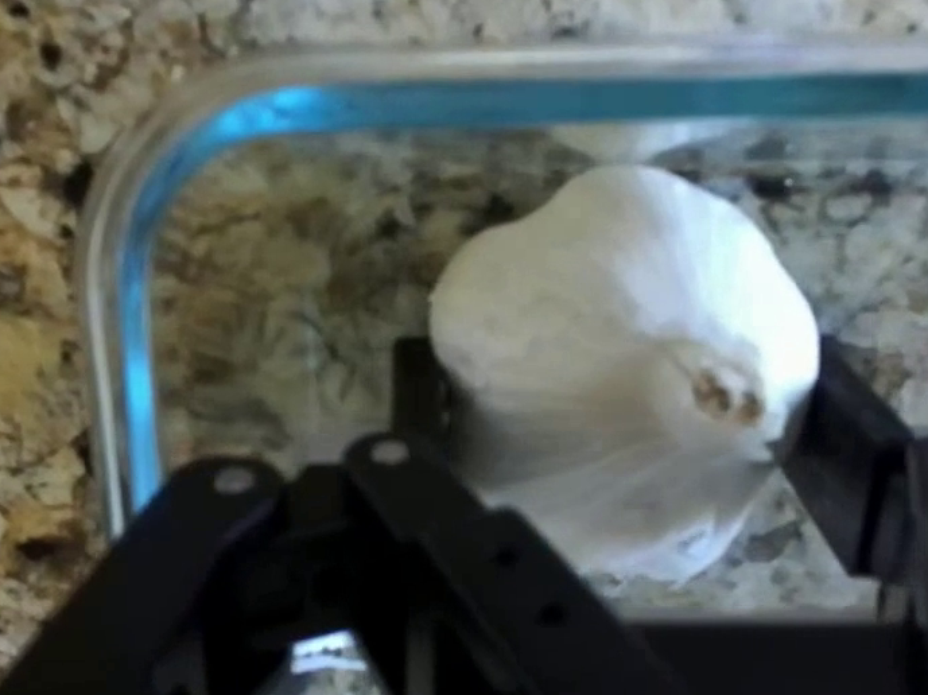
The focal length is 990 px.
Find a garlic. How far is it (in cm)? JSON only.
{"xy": [624, 330], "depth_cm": 14.4}
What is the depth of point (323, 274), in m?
0.179
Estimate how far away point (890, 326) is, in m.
0.175
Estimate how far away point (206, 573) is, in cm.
9.9
